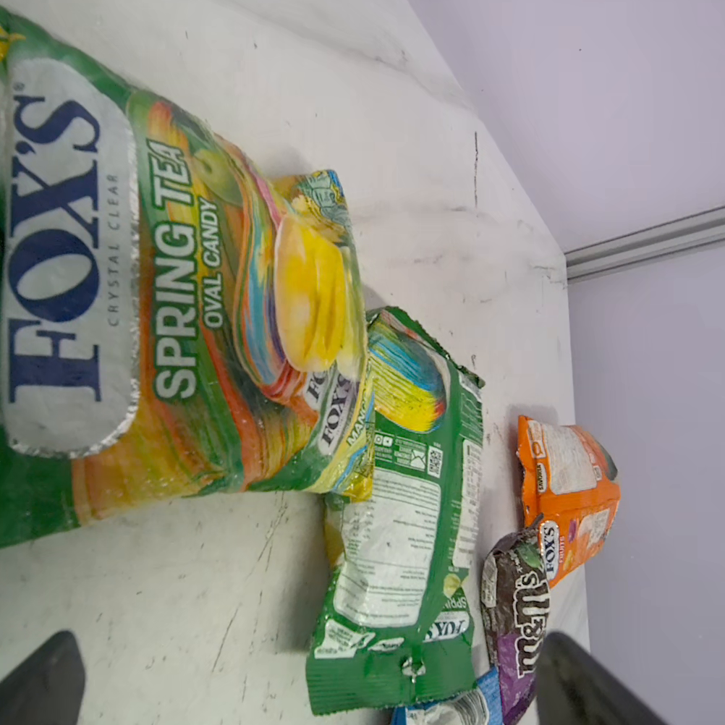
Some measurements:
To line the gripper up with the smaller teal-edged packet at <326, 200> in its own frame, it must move 2.4 inches up.
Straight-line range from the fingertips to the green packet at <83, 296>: 3.7 inches.
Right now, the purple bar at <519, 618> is 10.7 inches from the gripper tips.
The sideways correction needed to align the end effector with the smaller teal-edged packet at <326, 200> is 0.3 inches right.
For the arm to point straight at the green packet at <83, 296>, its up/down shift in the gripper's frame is 2.0 inches up.
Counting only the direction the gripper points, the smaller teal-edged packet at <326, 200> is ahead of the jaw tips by 5.9 inches.
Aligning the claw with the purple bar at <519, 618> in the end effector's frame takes 5.3 inches right and 7.0 inches down.
